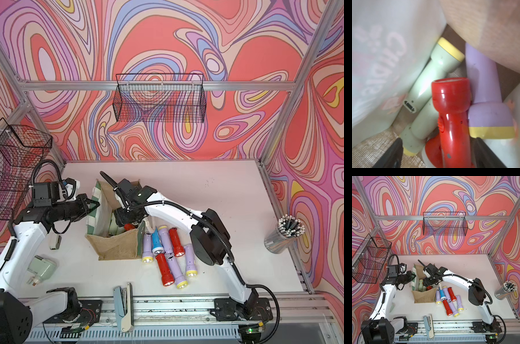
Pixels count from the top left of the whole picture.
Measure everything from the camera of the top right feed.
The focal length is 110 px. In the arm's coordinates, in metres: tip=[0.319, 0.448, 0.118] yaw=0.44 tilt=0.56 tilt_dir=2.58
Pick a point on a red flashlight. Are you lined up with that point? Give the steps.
Red flashlight: pixel (450, 106)
Going straight down, the gripper lands at: (445, 133)
Error right in the picture ≈ 0.007 m
Error up in the picture ≈ 0.029 m
Picture right, in the arm's axes = (cos(yaw), sin(yaw)) = (cos(0.44), sin(0.44)) = (0.905, 0.426)
Picture up, in the arm's axes = (-sin(yaw), cos(yaw)) = (-0.426, 0.905)
Move = error right × picture right + error up × picture up = 0.007 × (0.905, 0.426) + 0.029 × (-0.426, 0.905) = (-0.006, 0.029) m
New position = tip + move = (0.319, 0.448) + (-0.006, 0.029) = (0.313, 0.477) m
Length of the move = √((-0.006)² + 0.029²) = 0.030 m
Lined up (within 0.02 m)? 0.030 ≥ 0.02, so no
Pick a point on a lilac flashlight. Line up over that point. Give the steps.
Lilac flashlight: pixel (486, 89)
Going straight down, the gripper lands at: (445, 133)
Error right in the picture ≈ 0.041 m
Error up in the picture ≈ 0.043 m
Picture right, in the arm's axes = (cos(yaw), sin(yaw)) = (cos(0.44), sin(0.44)) = (0.905, 0.426)
Picture up, in the arm's axes = (-sin(yaw), cos(yaw)) = (-0.426, 0.905)
Move = error right × picture right + error up × picture up = 0.041 × (0.905, 0.426) + 0.043 × (-0.426, 0.905) = (0.019, 0.056) m
New position = tip + move = (0.319, 0.448) + (0.019, 0.056) = (0.338, 0.504) m
Length of the move = √(0.019² + 0.056²) = 0.059 m
Lined up already (within 0.02 m)? 0.059 ≥ 0.02, so no
